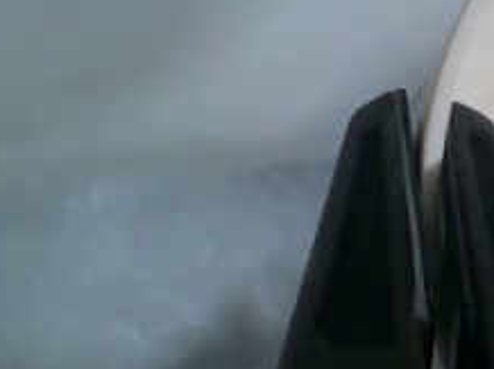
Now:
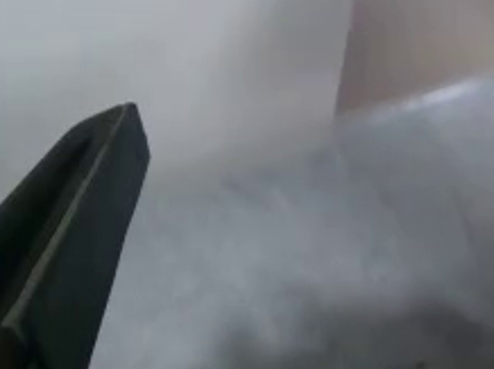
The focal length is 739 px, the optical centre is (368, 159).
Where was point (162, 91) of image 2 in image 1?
[294, 81]
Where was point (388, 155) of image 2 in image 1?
hidden
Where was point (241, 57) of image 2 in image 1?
[364, 68]
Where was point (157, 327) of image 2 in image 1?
[174, 286]
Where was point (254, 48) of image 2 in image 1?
[377, 64]
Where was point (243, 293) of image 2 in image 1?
[255, 271]
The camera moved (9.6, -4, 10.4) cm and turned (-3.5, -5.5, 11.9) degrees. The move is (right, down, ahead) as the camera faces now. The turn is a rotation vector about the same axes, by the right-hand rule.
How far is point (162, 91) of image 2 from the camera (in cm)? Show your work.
In image 1: (294, 81)
Lens distortion: small
Corrected for the turn = (294, 81) rotated by (3.5, 5.5, -11.9) degrees = (345, 46)
Shift in x = 345 - 162 = 183 px
Pixels from centre = 345 - 368 = -23 px
Depth = (focal length * move right - pixels from centre * move ahead) / shift = (739 * 9.6 - (-23) * 10.4) / 183 = (7094.4 - (-239.2)) / 183 = 7333.6 / 183 = 40.1 cm
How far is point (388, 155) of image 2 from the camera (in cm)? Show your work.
In image 1: hidden, so can't triangulate
Depth: about 75.2 cm
